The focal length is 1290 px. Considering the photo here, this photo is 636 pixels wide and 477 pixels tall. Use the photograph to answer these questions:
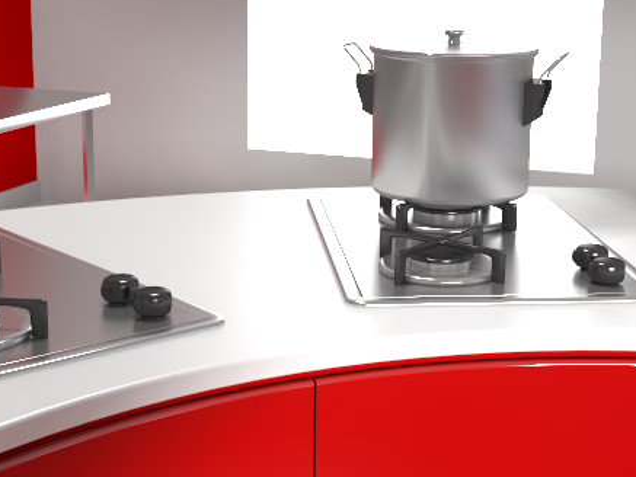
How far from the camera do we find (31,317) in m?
1.04

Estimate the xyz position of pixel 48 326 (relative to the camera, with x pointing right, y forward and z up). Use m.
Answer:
(-0.22, 1.08, -0.07)

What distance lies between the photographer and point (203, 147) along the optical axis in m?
5.35

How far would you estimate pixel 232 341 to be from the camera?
1060 millimetres

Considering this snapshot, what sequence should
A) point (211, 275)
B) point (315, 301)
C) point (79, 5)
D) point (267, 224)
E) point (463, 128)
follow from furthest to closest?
point (79, 5)
point (267, 224)
point (463, 128)
point (211, 275)
point (315, 301)

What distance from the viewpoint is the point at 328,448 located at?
1073 mm

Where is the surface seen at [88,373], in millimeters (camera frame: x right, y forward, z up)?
(-174, 985, -102)

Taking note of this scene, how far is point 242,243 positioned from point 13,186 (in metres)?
4.29

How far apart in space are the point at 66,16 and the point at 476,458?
15.1 ft

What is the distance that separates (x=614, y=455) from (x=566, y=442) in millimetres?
45

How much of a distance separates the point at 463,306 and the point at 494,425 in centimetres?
11

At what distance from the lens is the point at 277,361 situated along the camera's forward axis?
1.03 metres

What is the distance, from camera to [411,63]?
4.48 feet

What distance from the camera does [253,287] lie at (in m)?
1.22

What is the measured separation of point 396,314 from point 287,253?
23 centimetres

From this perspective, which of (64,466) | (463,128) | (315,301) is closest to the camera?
(64,466)

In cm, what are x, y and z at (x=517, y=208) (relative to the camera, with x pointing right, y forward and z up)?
(22, 141, 3)

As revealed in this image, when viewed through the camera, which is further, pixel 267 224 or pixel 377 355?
pixel 267 224

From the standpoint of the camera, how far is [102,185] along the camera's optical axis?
5552mm

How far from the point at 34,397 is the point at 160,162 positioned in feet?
14.9

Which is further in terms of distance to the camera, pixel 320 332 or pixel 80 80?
pixel 80 80

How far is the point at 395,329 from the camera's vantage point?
1.10 m

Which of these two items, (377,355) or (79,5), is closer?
(377,355)
